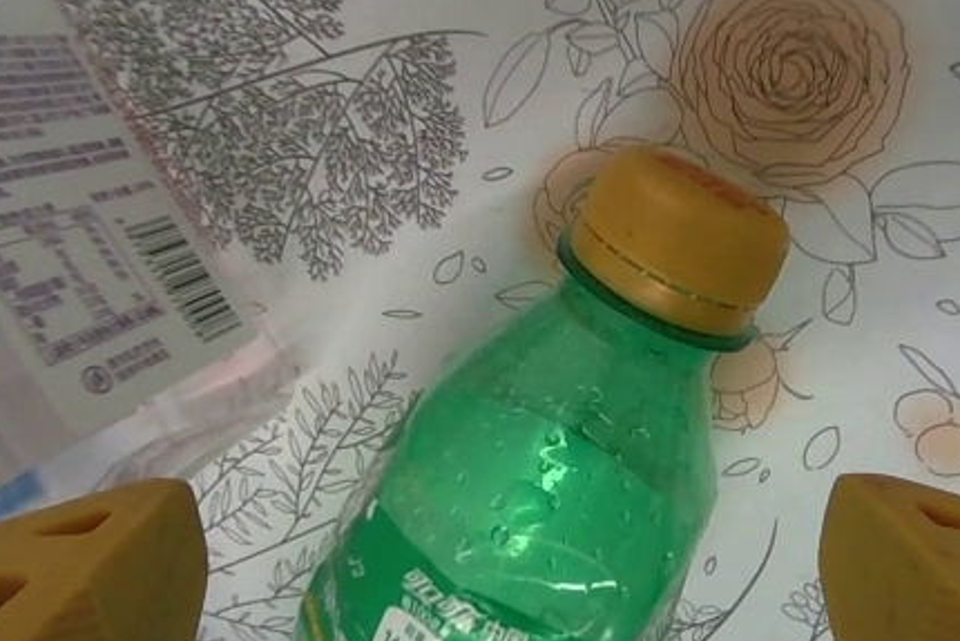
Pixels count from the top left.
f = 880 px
<question>How far does the hand have to reach forward to get level with the green bottle located at (552, 494)? Give it in cm. No need to be exact. Tell me briefly.</question>
<answer>2 centimeters from the fingertips.</answer>
